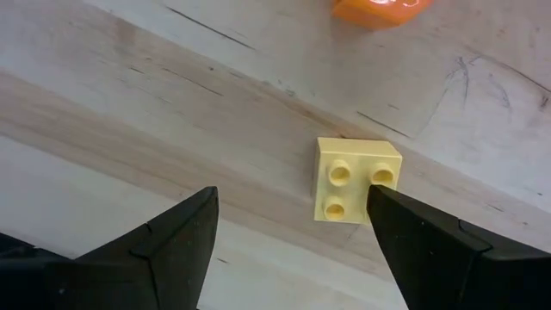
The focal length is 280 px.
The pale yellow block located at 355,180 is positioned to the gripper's right.
